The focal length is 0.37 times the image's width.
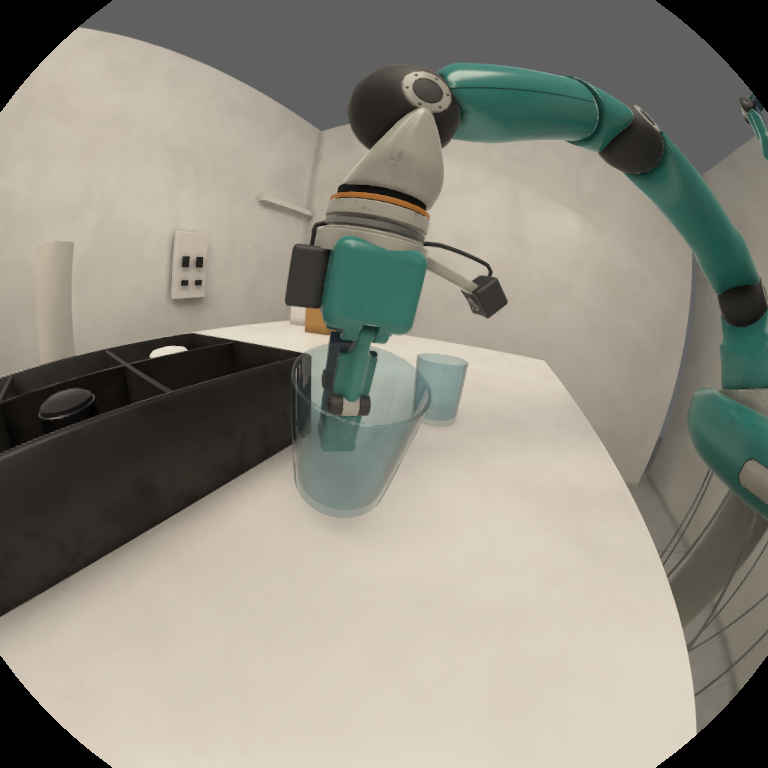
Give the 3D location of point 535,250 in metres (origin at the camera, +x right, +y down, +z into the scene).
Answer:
(0.920, -0.811, 1.419)

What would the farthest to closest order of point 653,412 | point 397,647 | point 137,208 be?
point 653,412, point 137,208, point 397,647

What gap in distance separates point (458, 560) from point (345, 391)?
14.7cm

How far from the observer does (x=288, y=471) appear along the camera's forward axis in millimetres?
263

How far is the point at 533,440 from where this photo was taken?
1.224 feet

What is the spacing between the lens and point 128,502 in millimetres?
133

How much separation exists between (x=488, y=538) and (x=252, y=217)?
6.722 ft

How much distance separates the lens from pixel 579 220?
123.9 cm

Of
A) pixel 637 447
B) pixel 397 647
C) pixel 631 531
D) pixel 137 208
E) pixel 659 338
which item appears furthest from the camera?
pixel 637 447

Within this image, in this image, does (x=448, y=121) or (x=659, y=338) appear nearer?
(x=448, y=121)

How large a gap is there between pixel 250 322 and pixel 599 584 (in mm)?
2055

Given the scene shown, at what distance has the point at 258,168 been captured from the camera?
4.576 ft

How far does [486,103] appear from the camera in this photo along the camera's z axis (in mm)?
103

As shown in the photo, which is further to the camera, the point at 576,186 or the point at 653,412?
the point at 653,412

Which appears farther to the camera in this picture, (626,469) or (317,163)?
(317,163)

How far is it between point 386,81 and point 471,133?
0.08 meters

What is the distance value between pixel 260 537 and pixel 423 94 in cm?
30.5

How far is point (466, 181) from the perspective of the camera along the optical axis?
1463 millimetres

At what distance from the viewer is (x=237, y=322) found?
1673mm

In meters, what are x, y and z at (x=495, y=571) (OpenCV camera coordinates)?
(0.081, 0.136, 0.163)

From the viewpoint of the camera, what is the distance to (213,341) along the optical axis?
394mm

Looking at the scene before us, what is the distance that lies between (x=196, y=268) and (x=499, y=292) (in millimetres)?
1632

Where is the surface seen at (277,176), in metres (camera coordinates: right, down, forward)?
(-0.770, -1.501, 1.565)
